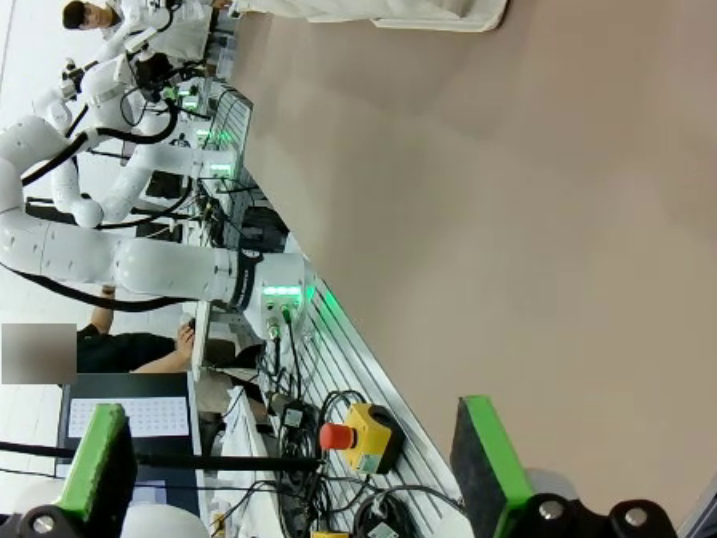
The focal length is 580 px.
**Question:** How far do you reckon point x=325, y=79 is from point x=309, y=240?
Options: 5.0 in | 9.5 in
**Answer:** 9.5 in

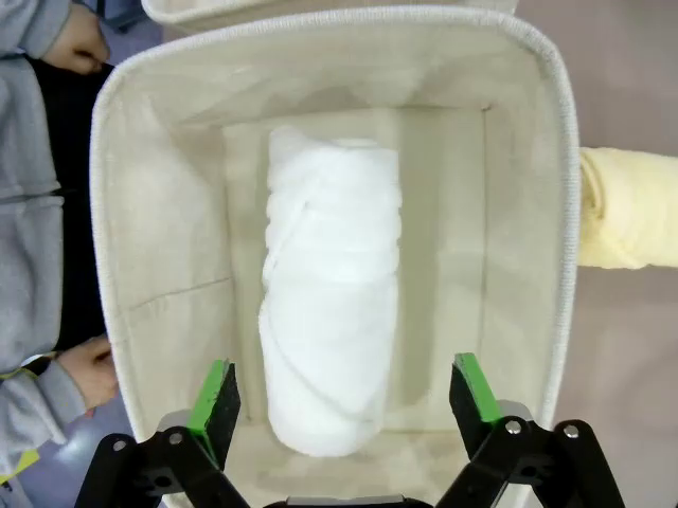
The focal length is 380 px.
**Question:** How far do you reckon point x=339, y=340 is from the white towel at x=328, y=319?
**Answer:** 0.6 in

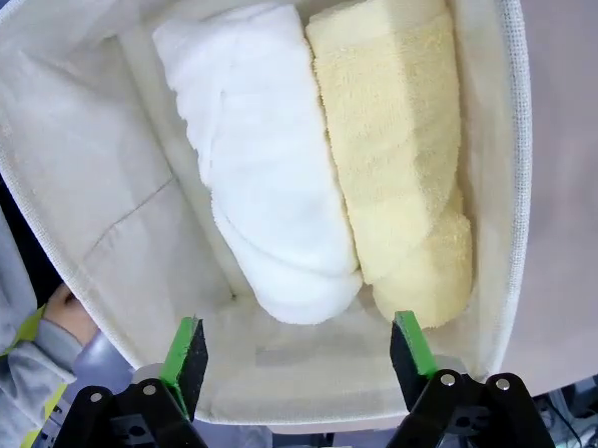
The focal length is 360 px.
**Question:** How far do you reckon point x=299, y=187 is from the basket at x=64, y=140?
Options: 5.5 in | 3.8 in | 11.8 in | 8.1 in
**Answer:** 5.5 in

